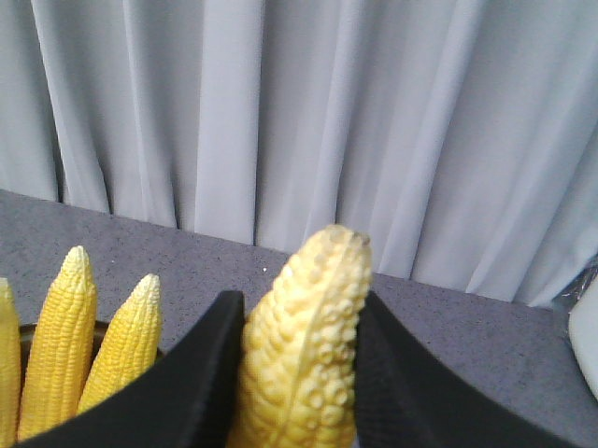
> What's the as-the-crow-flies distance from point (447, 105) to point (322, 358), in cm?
52 cm
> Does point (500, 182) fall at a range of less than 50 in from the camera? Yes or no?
Yes
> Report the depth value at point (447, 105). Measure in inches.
22 in
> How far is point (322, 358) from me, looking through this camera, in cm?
8 cm
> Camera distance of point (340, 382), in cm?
8 cm
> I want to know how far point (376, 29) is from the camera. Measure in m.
0.54 m
